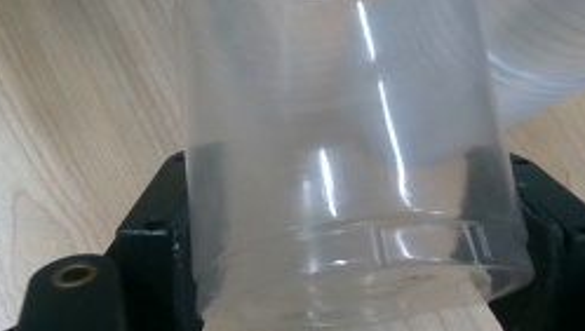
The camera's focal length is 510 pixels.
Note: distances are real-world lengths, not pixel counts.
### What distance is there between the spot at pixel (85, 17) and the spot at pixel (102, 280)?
17.0 centimeters

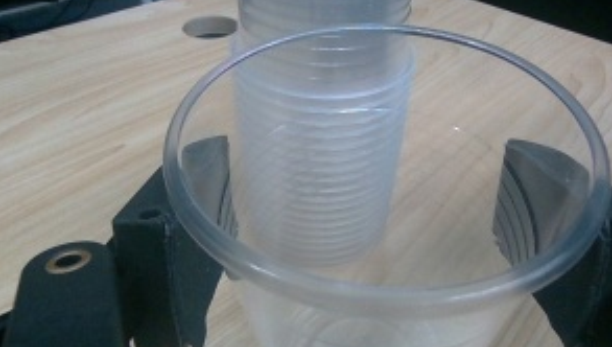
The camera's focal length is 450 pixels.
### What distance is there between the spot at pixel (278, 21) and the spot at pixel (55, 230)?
15.9 centimeters

